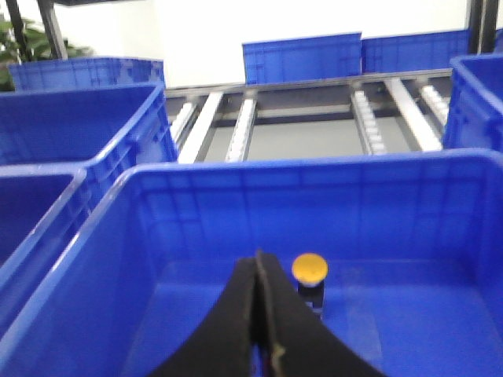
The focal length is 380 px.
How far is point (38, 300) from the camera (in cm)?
31.0
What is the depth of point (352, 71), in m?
1.309
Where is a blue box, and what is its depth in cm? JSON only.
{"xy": [79, 72], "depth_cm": 145.8}
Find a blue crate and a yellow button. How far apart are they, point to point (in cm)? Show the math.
Blue crate: at (318, 58), depth: about 131.3 cm
Yellow button: at (310, 267), depth: about 41.3 cm
Difference across the image: about 53.1 cm
Depth difference = 131.3 - 41.3 = 90.0 cm
Distance = sqrt(difference across the image^2 + depth difference^2) = sqrt(53.1^2 + 90.0^2) = 104.5 cm
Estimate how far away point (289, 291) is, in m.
0.091
